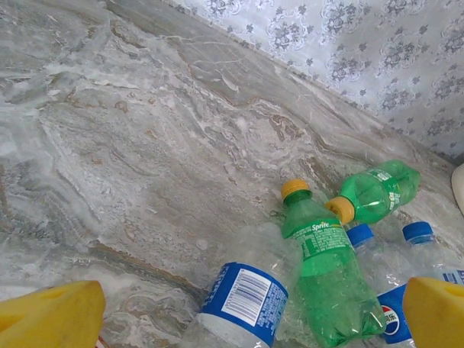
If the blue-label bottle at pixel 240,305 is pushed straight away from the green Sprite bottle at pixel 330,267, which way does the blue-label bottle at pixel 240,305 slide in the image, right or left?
Left
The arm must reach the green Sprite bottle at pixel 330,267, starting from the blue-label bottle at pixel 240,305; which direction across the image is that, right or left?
Right
